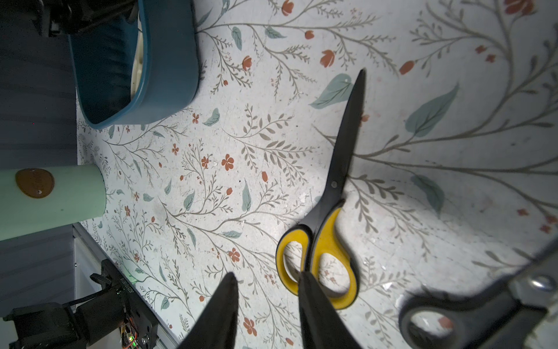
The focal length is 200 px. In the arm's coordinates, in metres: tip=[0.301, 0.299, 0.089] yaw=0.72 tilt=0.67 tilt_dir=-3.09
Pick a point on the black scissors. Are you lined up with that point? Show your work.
Black scissors: pixel (312, 233)
Going straight down, the gripper lands at: (317, 235)
Gap right in the image: about -0.006 m
Gap up in the image: about -0.002 m
Image right, in the arm's axes = (cos(yaw), sin(yaw)) = (cos(0.72), sin(0.72)) = (0.752, 0.659)
Image up, in the arm's axes = (-sin(yaw), cos(yaw)) = (-0.659, 0.752)
Move = gap right * image right + gap up * image up = -0.006 * (0.752, 0.659) + (-0.002) * (-0.659, 0.752) = (-0.003, -0.005) m
Target = tip + move = (0.301, 0.299) + (-0.003, -0.005) = (0.298, 0.294) m
Length of the move = sqrt((-0.003)^2 + (-0.005)^2) = 0.006 m
Lined up (within 0.02 m)? 0.006 < 0.02, so yes
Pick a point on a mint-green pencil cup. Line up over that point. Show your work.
Mint-green pencil cup: pixel (49, 198)
Going straight down, the gripper lands at: (317, 235)
Gap right in the image: about -0.424 m
Gap up in the image: about -0.011 m (as if seen from straight overhead; perspective puts the point's pixel above the landing spot)
Image right, in the arm's axes = (cos(yaw), sin(yaw)) = (cos(0.72), sin(0.72)) = (0.752, 0.659)
Image up, in the arm's axes = (-sin(yaw), cos(yaw)) = (-0.659, 0.752)
Move = gap right * image right + gap up * image up = -0.424 * (0.752, 0.659) + (-0.011) * (-0.659, 0.752) = (-0.312, -0.288) m
Target = tip + move = (0.301, 0.299) + (-0.312, -0.288) = (-0.011, 0.011) m
Length of the move = sqrt((-0.312)^2 + (-0.288)^2) = 0.425 m
Lined up already (within 0.02 m)? 0.425 >= 0.02, so no
